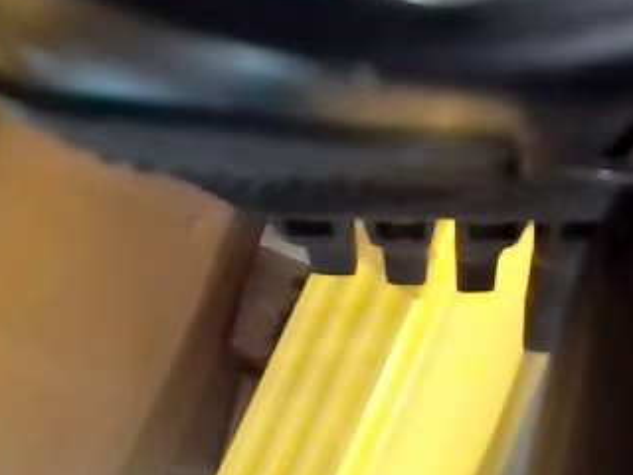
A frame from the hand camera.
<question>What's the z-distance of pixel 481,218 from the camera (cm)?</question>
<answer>The camera is 7.6 cm from pixel 481,218.</answer>
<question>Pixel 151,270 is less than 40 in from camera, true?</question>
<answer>yes</answer>
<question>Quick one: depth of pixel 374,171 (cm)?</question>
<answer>The depth is 6.4 cm.</answer>
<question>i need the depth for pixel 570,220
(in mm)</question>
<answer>It's roughly 73 mm from the lens.</answer>
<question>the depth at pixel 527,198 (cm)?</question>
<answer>Around 6.6 cm.</answer>
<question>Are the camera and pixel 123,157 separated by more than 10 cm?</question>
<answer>no</answer>
